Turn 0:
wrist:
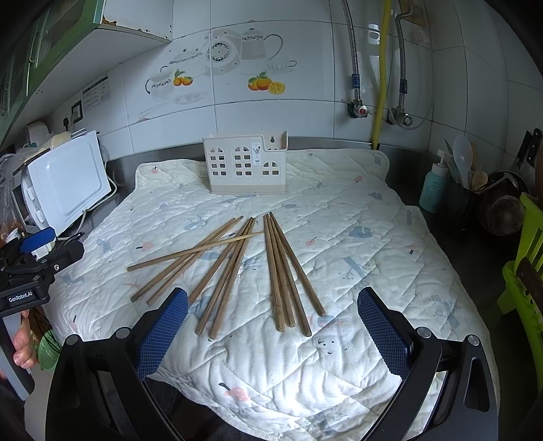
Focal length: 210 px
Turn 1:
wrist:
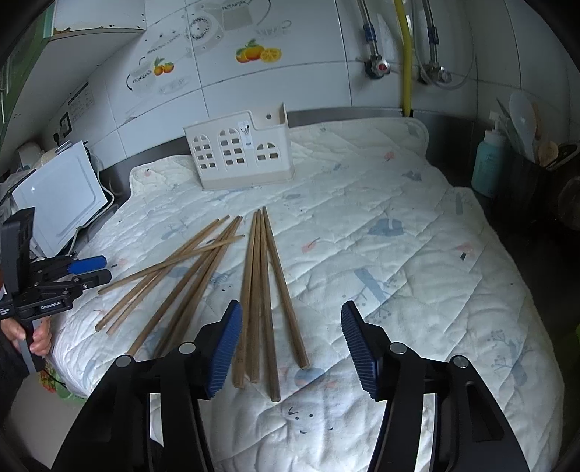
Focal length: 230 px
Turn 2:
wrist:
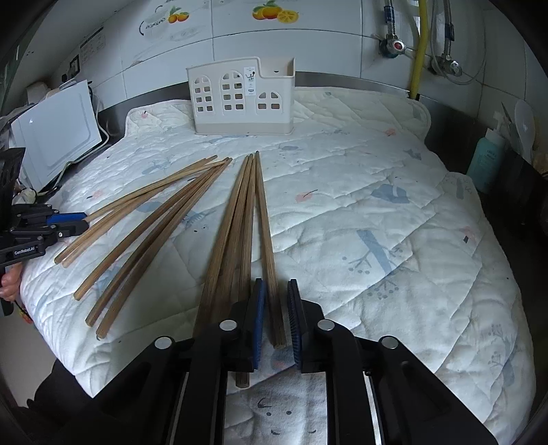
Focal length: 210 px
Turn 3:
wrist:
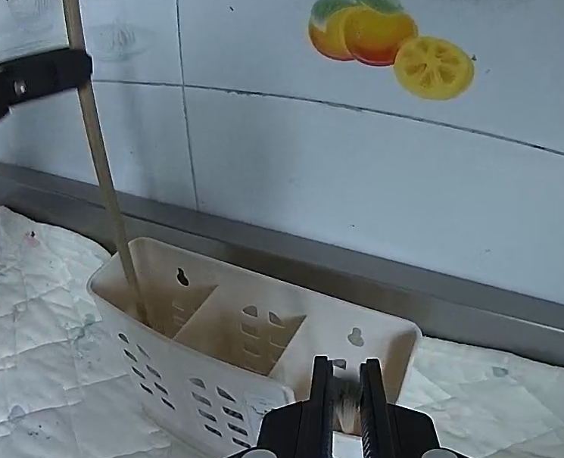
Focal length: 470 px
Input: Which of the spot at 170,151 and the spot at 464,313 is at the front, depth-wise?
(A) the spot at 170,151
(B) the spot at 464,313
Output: (B) the spot at 464,313
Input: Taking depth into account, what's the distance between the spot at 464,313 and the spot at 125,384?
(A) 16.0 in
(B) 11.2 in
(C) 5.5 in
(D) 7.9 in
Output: (B) 11.2 in
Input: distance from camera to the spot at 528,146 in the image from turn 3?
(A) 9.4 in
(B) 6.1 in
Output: (A) 9.4 in
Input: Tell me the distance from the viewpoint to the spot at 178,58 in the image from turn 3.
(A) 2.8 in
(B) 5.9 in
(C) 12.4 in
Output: (C) 12.4 in
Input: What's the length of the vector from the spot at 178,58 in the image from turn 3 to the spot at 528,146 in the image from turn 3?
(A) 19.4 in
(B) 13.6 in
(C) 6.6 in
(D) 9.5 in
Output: (D) 9.5 in
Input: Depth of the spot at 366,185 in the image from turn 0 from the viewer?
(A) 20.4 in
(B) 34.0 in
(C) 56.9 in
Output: (A) 20.4 in
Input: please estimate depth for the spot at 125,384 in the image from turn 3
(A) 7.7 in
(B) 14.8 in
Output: (B) 14.8 in
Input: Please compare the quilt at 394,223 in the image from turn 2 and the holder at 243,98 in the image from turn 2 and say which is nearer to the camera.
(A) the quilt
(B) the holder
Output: (A) the quilt
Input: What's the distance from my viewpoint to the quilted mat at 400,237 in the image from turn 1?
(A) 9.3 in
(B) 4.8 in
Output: (A) 9.3 in
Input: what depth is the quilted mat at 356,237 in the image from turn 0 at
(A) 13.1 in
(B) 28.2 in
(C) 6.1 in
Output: (A) 13.1 in
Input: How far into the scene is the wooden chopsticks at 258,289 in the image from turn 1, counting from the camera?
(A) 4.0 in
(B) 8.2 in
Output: (B) 8.2 in
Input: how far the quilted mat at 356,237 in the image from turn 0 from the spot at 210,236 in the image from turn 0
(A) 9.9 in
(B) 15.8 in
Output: (A) 9.9 in
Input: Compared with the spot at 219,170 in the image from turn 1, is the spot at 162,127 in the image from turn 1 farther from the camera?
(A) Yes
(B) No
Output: (A) Yes
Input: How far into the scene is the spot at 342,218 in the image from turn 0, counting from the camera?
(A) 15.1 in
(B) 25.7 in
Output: (A) 15.1 in
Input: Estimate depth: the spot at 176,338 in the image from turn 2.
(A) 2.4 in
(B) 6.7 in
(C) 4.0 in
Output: (C) 4.0 in
